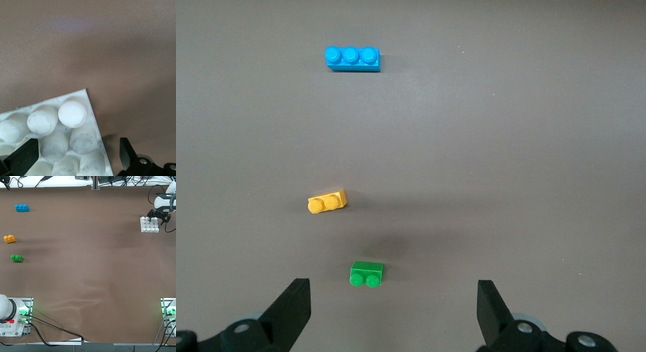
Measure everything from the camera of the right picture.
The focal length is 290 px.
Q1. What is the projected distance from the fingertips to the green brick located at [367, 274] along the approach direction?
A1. 38.6 cm.

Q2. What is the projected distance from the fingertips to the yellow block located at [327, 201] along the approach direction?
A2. 36.9 cm.

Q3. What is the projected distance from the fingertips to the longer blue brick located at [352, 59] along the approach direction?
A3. 36.1 cm.

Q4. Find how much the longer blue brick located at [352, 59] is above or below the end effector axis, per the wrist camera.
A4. Up by 24.5 cm.

